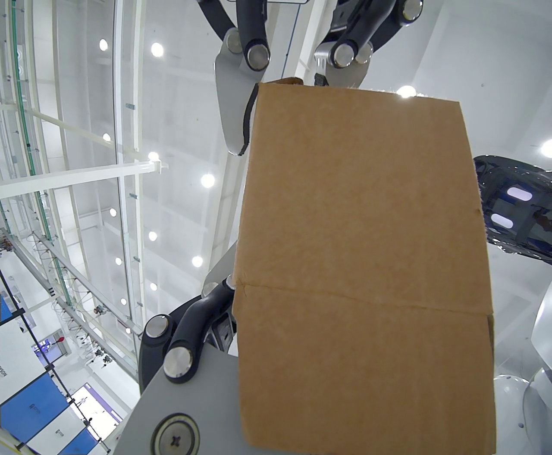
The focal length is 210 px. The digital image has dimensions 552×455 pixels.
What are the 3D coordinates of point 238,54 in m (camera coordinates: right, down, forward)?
(-0.012, -0.080, 0.094)

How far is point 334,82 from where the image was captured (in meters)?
0.101

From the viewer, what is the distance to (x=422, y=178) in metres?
0.069

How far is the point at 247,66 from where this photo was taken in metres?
0.094

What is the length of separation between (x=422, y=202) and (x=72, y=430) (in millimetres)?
6507

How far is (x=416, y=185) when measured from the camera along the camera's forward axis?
0.069 m

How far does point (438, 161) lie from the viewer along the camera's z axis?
7.1 centimetres

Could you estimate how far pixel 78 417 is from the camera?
11.839 feet

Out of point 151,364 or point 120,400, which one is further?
point 120,400

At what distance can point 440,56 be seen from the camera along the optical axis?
2478mm

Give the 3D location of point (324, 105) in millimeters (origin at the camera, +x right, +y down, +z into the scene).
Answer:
(25, -48, 82)

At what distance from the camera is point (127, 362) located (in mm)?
5695

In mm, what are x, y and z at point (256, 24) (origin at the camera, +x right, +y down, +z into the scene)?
(-3, -88, 85)

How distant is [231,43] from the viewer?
9.2cm

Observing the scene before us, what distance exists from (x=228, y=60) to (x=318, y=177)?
76 millimetres

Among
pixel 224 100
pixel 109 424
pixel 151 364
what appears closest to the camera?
pixel 151 364

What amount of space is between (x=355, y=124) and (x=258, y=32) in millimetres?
60

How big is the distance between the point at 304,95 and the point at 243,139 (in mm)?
46

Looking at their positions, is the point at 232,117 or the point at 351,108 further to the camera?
the point at 232,117

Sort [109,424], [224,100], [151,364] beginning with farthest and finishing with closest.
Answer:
1. [109,424]
2. [224,100]
3. [151,364]

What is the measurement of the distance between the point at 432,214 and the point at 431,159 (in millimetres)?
22
